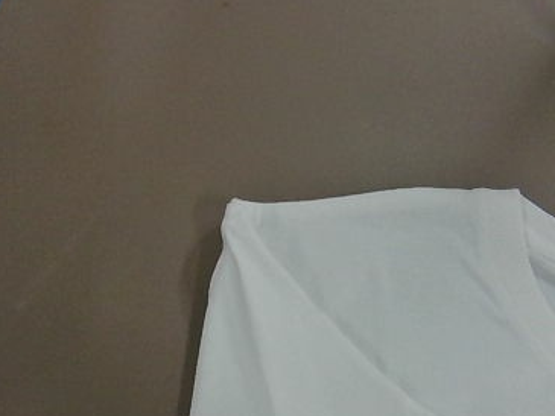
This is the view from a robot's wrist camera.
**Figure out whether pixel [323, 29] or pixel [256, 412] is nearer the camera.
a. pixel [256, 412] b. pixel [323, 29]**
a. pixel [256, 412]

**Which is closer to the camera if you compare pixel [190, 172] and pixel [55, 372]?
a. pixel [55, 372] b. pixel [190, 172]**
a. pixel [55, 372]

**Depth comparison between pixel [268, 346] and pixel [491, 208]: which is farther?
a. pixel [268, 346] b. pixel [491, 208]**
b. pixel [491, 208]

**What's the z-distance of pixel [420, 360] from the camera?
a. 327 cm b. 72 cm c. 34 cm d. 153 cm**
c. 34 cm

**How far would I have to move to get from pixel [55, 372] to pixel [256, 412] in a straight line?
a. 9 cm b. 4 cm**
a. 9 cm

**Report the point-to-point distance between pixel [190, 172] and pixel [420, 360].
a. 9 cm b. 14 cm**
b. 14 cm

**Pixel [323, 29] from pixel [491, 208], distance?
a. 9 cm b. 14 cm**
b. 14 cm

